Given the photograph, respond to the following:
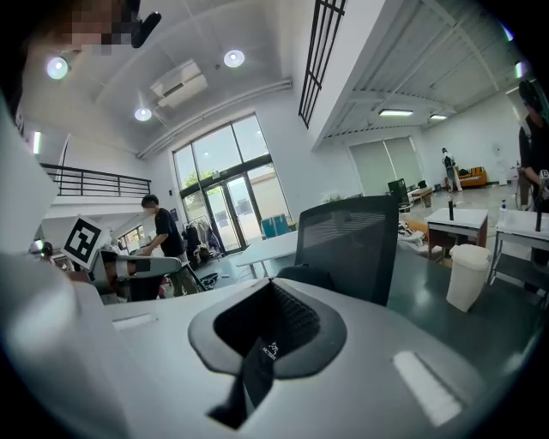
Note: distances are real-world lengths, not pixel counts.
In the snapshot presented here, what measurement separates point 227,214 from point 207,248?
4.197ft

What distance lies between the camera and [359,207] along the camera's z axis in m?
0.354

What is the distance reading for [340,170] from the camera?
3474 mm

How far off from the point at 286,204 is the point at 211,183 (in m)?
2.556

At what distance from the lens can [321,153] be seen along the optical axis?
350.1cm

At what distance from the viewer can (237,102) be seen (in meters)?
3.319

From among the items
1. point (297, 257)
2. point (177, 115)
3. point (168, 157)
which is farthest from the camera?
point (168, 157)

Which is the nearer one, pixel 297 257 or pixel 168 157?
pixel 297 257

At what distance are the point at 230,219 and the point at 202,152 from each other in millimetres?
2677

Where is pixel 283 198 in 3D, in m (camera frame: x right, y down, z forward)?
(0.364, -0.537, 3.950)

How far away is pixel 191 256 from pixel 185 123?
14.509 ft

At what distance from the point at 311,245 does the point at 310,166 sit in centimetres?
350.3

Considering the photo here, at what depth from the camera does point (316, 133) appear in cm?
274.4

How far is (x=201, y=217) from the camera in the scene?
4.170m

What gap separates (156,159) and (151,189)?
47.39 inches

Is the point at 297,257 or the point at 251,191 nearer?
the point at 297,257

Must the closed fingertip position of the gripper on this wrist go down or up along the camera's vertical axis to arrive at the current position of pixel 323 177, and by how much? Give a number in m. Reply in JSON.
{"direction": "up", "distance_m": 1.158}

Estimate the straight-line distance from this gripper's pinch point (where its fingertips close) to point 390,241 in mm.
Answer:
332

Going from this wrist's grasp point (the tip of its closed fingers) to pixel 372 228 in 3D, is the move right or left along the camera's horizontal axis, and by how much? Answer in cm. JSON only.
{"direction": "right", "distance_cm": 28.7}

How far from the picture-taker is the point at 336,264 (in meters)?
0.418

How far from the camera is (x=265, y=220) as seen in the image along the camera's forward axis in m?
2.802

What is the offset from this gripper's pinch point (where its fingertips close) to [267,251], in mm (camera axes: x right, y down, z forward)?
(-26, 213, 838)

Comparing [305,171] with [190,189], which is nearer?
[305,171]

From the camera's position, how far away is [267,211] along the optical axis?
13.218 ft

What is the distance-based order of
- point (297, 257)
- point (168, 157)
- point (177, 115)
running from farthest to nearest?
point (168, 157) → point (177, 115) → point (297, 257)

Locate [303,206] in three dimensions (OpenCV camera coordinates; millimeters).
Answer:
(911, -281, 3678)

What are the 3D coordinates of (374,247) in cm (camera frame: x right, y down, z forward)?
(27.9, 8.5, 29.4)
